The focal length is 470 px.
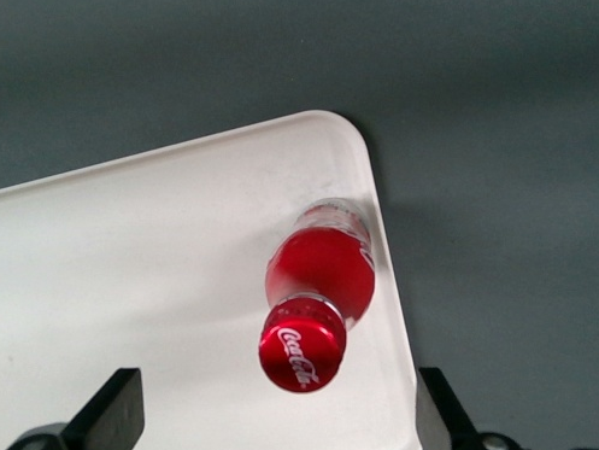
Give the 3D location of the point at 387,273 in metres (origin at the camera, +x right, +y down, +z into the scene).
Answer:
(0.060, 0.033, 0.319)

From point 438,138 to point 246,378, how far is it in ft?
0.716

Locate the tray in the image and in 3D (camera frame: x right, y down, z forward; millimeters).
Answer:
(93, 288), at (-152, 47, 342)

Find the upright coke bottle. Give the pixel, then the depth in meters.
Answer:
[318,278], 0.206 meters

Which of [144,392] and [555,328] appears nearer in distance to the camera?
[555,328]

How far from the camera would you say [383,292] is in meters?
0.322

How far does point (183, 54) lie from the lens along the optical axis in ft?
1.004

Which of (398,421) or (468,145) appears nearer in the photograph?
(468,145)

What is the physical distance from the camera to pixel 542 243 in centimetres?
30.9

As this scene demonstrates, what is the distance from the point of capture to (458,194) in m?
0.308

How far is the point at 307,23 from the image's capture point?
0.296m

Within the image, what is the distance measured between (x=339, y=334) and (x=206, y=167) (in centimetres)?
18.5

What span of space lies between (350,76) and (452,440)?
24.3cm

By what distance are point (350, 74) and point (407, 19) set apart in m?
0.049

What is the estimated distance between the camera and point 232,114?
0.310 metres

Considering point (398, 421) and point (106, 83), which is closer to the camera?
point (106, 83)

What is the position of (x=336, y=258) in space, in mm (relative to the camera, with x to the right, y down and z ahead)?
(17, 16, 216)

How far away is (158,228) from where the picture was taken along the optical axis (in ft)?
1.080

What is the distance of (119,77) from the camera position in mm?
312
